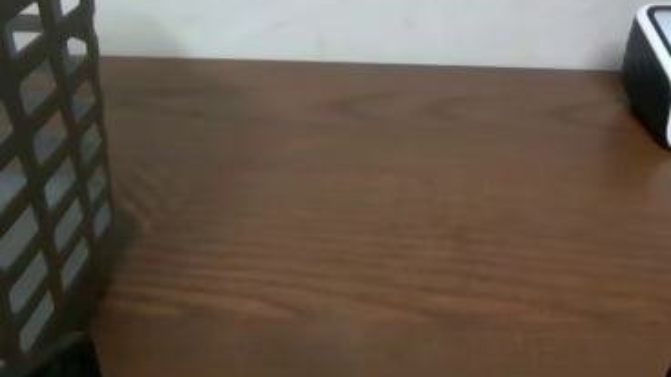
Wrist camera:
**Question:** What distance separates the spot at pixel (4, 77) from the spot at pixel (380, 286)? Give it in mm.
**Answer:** It's about 217 millimeters.

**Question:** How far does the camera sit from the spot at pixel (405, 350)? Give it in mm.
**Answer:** About 310 millimeters.

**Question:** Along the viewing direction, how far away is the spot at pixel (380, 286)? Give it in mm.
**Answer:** It's 347 millimeters away.

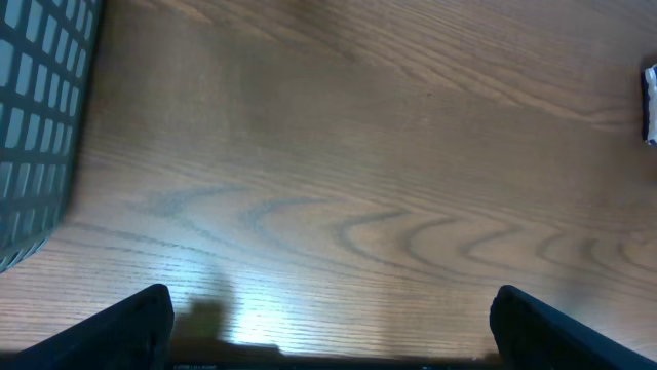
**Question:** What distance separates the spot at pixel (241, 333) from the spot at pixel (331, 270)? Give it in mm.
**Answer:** It's about 132 millimeters.

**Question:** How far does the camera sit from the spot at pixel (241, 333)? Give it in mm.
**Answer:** About 403 millimeters.

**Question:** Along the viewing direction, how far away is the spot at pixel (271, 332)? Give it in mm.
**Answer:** It's 412 millimeters away.

